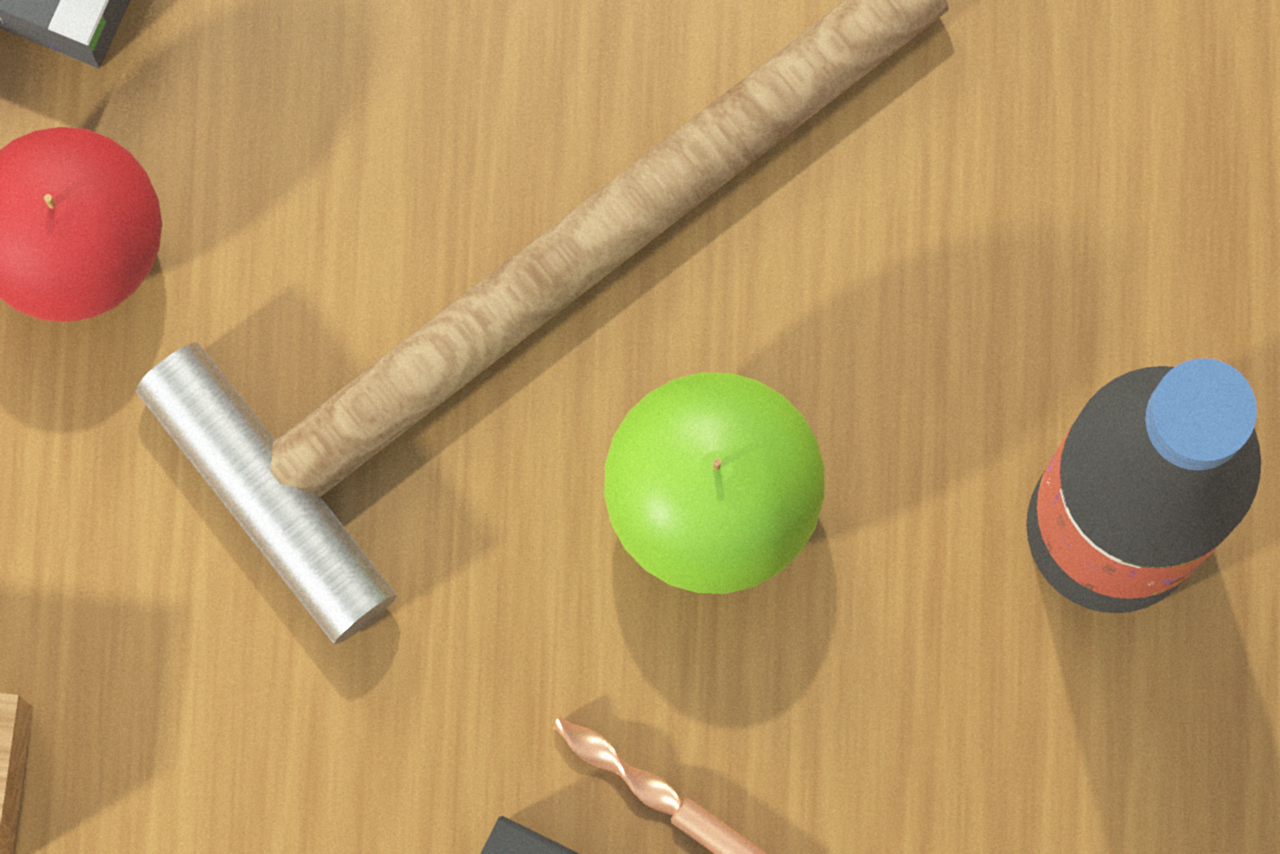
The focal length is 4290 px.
depth of the bottle at <1146, 484>
Give it in metres. Tell me briefly.
=> Close to 1.29 m.
distance camera the hammer at <491, 319>
Give it in metres. Tell me briefly.
=> 1.45 m, roughly.
Along the viewing direction, how far away is the spot at <824, 622> in metres? Answer in a sentence.
=> It's roughly 1.46 m from the lens.
Let me know the depth of the spot at <121, 19>. Give it in metres. Answer in a sentence.
=> The camera is 1.49 m from the spot at <121, 19>.
Estimate, in the real 3D scene, the distance from the spot at <1199, 806> to the hammer at <491, 319>. Give it in metres. Tell me briefly.
=> About 0.29 m.
